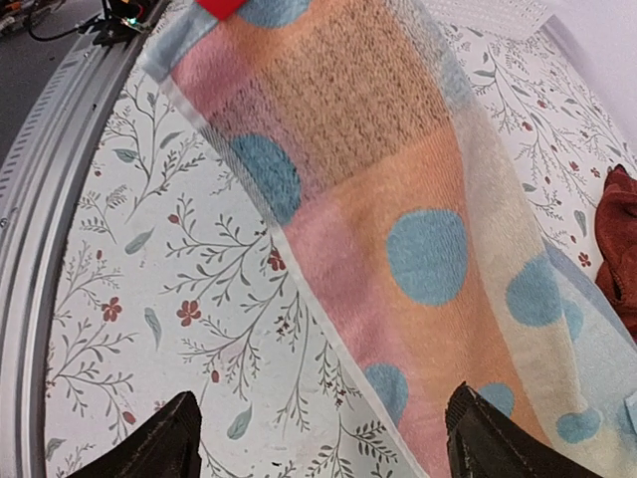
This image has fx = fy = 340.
Pointing the TCP at the towel at pixel 345,119 means moving it in the image up.
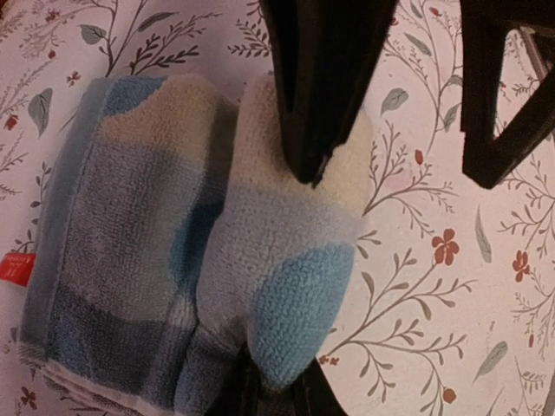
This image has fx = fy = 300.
Pointing the TCP at the pastel towel at pixel 280,255 means moving it in the image up.
